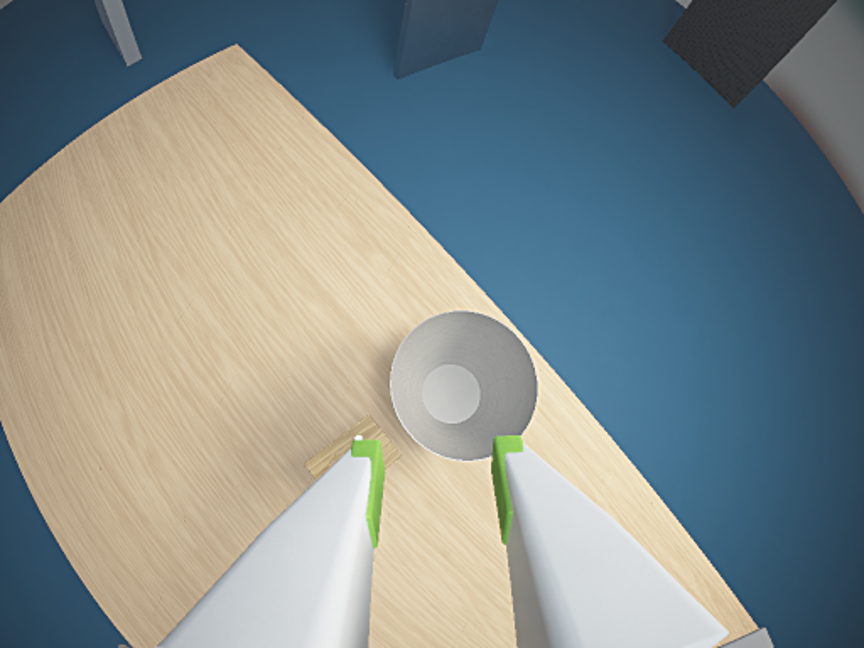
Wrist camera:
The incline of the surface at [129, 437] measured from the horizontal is 0°.
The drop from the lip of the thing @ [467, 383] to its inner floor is 2.5 inches.
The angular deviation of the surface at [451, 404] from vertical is 90°.
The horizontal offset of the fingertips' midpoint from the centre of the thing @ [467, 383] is 3.8 inches.
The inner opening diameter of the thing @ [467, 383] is 5.3 inches.
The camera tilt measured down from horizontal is 69°.
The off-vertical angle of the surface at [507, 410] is 32°.
